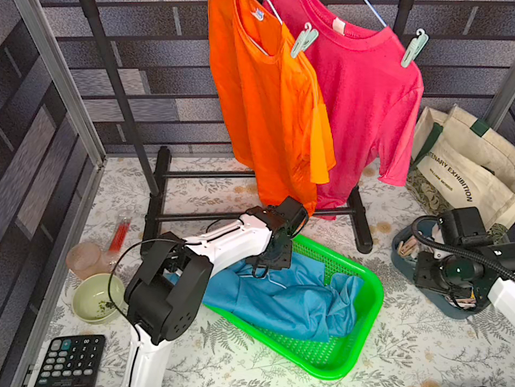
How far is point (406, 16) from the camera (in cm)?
73.1
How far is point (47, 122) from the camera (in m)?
0.996
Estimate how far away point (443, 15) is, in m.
0.943
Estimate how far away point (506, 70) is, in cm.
104.3
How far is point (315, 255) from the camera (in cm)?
92.6
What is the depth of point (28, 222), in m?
0.911
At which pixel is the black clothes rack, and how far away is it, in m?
(357, 195), 1.113 m
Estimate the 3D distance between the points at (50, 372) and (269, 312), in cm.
46.9
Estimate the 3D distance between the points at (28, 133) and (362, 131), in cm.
76.9
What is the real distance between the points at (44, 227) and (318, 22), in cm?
80.9
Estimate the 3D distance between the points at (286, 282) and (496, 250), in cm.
49.1
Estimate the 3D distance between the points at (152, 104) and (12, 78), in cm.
35.4
